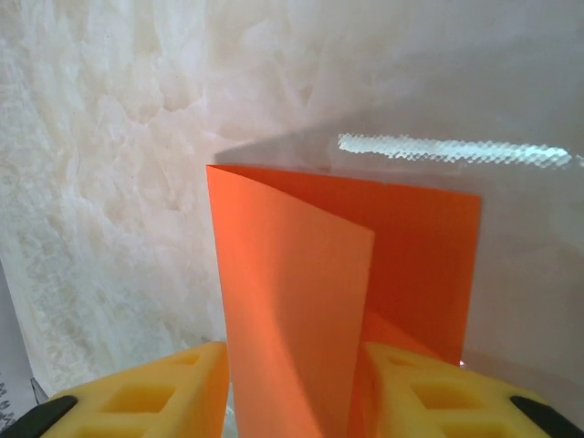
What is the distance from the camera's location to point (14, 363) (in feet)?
1.825

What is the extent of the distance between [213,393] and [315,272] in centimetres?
4.1

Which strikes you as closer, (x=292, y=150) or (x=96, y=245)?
(x=292, y=150)

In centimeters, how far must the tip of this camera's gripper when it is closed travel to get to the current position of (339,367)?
1.8

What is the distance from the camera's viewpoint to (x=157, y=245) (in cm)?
18.5

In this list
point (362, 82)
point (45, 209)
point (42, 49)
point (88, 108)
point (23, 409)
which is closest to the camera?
point (362, 82)

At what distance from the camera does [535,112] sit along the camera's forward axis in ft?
0.233

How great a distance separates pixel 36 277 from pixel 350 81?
42.3cm

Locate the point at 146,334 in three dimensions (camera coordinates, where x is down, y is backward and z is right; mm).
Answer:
(70, -223, -91)

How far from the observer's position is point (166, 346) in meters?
0.208

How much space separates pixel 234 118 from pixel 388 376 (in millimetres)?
96

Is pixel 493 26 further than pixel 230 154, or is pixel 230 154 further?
pixel 230 154

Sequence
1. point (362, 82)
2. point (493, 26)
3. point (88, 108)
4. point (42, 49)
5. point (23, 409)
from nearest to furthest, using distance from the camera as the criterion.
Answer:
point (493, 26) < point (362, 82) < point (88, 108) < point (42, 49) < point (23, 409)

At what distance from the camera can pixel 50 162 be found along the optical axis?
261mm

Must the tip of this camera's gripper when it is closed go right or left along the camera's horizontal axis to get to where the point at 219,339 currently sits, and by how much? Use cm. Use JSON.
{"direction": "left", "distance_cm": 3.5}

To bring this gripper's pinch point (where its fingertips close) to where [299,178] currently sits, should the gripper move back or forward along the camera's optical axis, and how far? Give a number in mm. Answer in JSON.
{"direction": "forward", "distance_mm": 18}

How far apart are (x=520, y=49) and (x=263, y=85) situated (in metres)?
0.071

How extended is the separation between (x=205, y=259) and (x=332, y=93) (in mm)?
94

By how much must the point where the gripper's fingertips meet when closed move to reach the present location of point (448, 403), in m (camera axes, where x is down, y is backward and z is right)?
(0.001, 0.022, 0.031)

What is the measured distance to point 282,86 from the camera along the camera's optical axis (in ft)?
0.359

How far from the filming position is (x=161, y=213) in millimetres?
174

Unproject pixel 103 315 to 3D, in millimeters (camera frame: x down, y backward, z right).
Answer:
(69, -267, -142)

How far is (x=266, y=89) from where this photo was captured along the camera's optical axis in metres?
0.114

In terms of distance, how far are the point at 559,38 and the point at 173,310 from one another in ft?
0.612

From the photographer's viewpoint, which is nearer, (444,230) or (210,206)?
(444,230)

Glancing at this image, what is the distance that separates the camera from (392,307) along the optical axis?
3.87 inches

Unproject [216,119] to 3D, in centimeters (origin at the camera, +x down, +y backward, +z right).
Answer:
(-3.8, -13.2, -2.8)
